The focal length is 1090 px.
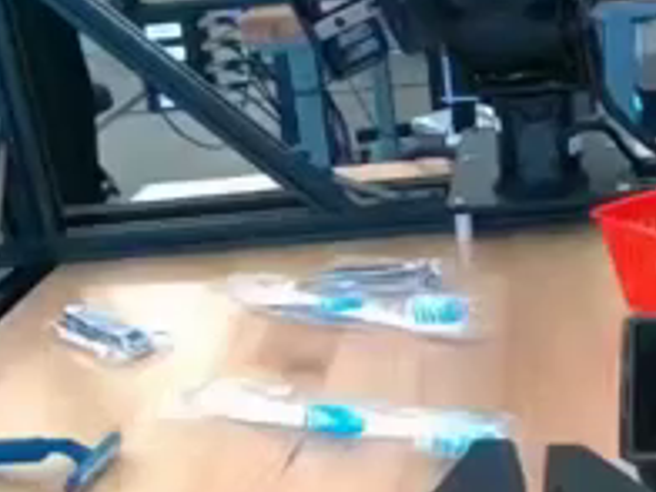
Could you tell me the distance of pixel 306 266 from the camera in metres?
0.71

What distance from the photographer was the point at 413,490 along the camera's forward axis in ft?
1.45

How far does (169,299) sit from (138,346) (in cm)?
7.1

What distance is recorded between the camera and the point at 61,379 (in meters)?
0.60

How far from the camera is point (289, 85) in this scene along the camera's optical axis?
6.877 ft

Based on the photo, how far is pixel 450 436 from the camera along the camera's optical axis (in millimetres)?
469

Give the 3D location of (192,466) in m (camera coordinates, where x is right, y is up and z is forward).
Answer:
(-0.059, -0.099, 0.489)

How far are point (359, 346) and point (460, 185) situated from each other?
0.21 meters

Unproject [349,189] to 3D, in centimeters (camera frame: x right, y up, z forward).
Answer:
(1.8, 4.0, 77.1)

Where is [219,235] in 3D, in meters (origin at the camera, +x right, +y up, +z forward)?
(-0.073, 0.006, 0.771)

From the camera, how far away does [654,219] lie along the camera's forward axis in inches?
23.12

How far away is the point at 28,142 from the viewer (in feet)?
2.54

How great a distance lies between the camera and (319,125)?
2.11m

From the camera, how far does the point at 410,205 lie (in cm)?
74.1
